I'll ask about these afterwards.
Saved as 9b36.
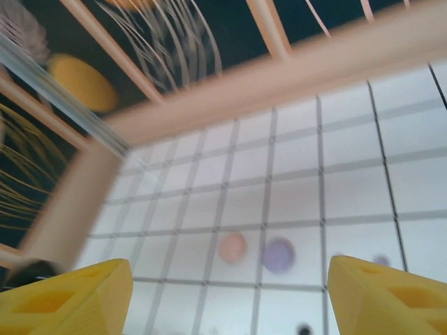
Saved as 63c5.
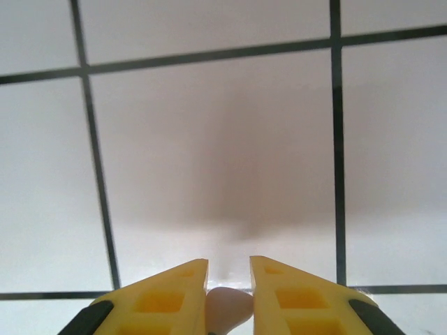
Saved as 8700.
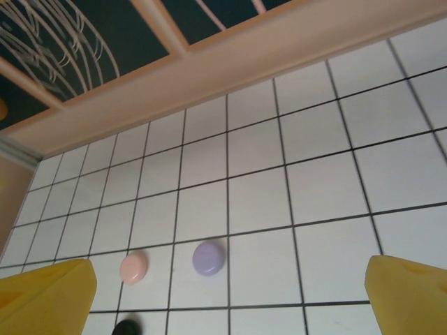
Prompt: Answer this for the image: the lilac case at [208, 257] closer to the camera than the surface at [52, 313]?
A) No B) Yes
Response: A

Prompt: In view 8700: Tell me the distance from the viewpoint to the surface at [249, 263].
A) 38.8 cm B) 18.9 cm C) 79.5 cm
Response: A

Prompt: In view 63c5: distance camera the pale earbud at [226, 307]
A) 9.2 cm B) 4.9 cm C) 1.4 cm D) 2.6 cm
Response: A

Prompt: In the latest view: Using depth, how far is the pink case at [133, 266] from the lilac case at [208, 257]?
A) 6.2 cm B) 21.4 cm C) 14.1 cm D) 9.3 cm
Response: C

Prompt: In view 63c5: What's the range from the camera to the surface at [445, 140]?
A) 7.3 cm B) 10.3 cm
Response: B

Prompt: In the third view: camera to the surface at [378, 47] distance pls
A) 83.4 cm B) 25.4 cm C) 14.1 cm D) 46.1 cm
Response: D

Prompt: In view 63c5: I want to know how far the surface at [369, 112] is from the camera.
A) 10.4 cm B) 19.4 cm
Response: A

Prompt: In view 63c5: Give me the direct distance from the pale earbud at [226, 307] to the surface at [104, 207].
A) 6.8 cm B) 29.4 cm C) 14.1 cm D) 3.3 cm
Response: A

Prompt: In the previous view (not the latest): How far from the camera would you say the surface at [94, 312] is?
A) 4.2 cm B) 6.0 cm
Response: B

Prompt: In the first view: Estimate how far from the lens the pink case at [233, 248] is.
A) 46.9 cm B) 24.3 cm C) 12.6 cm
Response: A

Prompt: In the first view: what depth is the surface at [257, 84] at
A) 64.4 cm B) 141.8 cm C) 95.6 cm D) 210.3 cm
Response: A

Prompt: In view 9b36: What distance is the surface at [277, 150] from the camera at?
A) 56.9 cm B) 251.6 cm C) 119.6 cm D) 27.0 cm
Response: A

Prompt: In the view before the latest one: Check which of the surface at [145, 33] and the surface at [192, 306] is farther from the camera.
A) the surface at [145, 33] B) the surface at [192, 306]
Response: A

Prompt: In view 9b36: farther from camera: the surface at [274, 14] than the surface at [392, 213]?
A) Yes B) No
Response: A

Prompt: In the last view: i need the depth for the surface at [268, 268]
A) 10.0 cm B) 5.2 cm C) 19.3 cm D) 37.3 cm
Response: D

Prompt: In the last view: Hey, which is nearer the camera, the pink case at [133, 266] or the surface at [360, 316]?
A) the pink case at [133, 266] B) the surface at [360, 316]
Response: B

